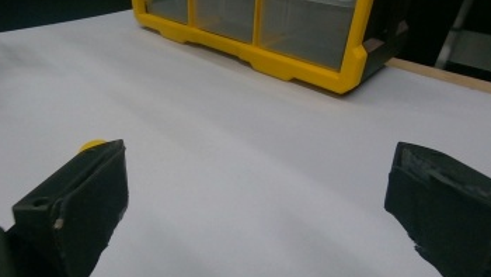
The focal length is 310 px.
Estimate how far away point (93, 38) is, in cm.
48.4
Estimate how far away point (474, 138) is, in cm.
27.2
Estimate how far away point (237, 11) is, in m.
0.384
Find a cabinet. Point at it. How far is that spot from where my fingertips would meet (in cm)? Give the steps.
Where the fingertips would meet: at (249, 156), depth ≈ 11.2 cm
Cabinet: at (258, 18), depth ≈ 36.5 cm
Forward = object depth − fingertip depth = 36.5 − 11.2 = 25.3 cm
Right of the fingertips ≈ 3.1 cm
Down from the fingertips ≈ -15.0 cm
Straight-line distance = √(forward² + right² + down²) = √(25.3² + 3.1² + (-15.0)²) = 29.6 cm
